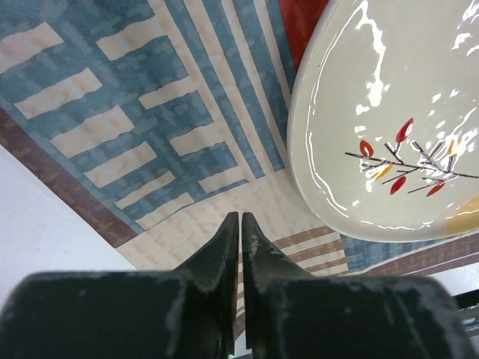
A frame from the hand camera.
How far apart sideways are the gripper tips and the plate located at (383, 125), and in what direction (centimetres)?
Probably 7.0cm right.
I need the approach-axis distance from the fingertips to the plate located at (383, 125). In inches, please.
1.4in along the approach axis.
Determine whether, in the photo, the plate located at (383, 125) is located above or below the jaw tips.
In the photo, the plate located at (383, 125) is above the jaw tips.
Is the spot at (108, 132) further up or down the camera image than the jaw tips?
The spot at (108, 132) is further up in the camera image.
